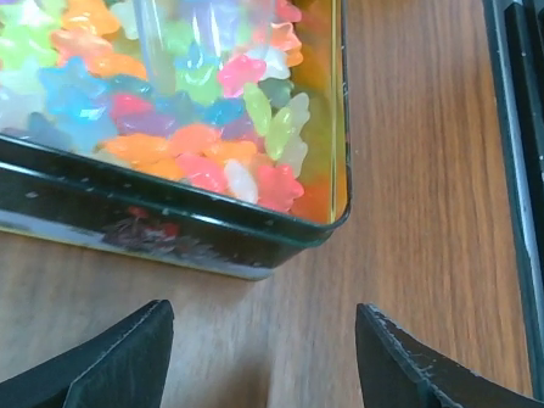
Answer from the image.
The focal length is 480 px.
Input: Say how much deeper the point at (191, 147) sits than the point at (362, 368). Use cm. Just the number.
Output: 4.8
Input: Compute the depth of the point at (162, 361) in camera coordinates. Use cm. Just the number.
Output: 13.3
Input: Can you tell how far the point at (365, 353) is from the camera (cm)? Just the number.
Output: 12.7
